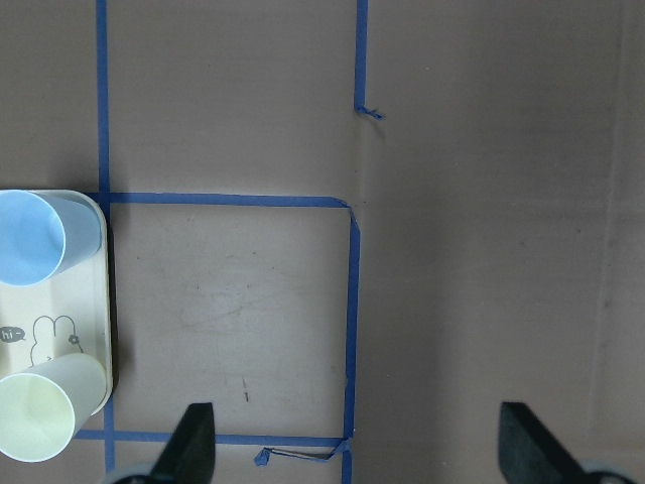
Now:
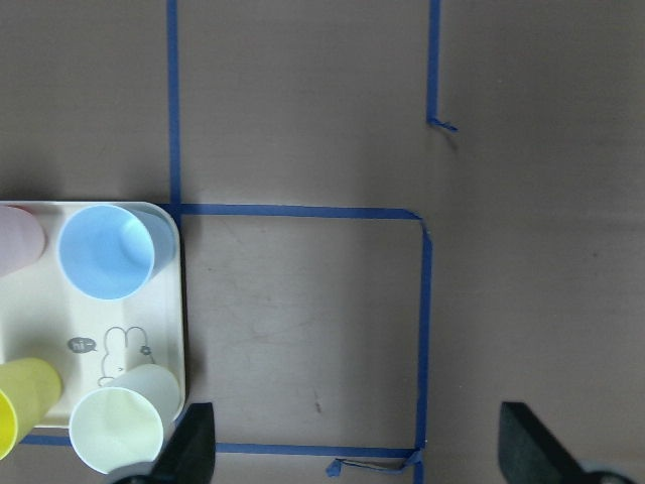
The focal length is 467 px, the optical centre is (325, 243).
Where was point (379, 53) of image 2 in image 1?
[304, 42]
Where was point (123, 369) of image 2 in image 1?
[51, 358]
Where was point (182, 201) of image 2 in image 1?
[111, 189]
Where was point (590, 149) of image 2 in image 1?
[515, 138]
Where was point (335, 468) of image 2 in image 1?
[263, 457]
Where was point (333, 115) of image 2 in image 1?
[259, 103]
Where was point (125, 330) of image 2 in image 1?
[53, 319]
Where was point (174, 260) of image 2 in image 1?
[101, 248]
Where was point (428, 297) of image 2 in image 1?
[356, 286]
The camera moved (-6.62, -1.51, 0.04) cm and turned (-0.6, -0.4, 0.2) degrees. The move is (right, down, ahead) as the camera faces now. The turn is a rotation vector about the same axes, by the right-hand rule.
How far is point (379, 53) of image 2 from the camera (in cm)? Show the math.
Same point in image 1: (304, 42)
Lens distortion: small
Without the rotation = (304, 42) rotated by (0.6, 0.4, -0.2) degrees = (306, 36)
Parallax in x = 306 - 379 = -73 px
Pixels from centre = 306 - 325 = -19 px
Depth = (focal length * move right - pixels from centre * move ahead) / parallax = (467 * (-6.62) - (-19) * 0.04) / (-73) = (-3091.54 - (-0.76)) / (-73) = -3090.78 / (-73) = 42.3 cm
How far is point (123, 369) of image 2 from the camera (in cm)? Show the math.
Same point in image 1: (51, 358)
Lens distortion: small
Without the rotation = (51, 358) rotated by (0.6, 0.4, -0.2) degrees = (56, 353)
Parallax in x = 56 - 123 = -67 px
Pixels from centre = 56 - 325 = -269 px
Depth = (focal length * move right - pixels from centre * move ahead) / parallax = (467 * (-6.62) - (-269) * 0.04) / (-67) = (-3091.54 - (-10.76)) / (-67) = -3080.78 / (-67) = 46.0 cm
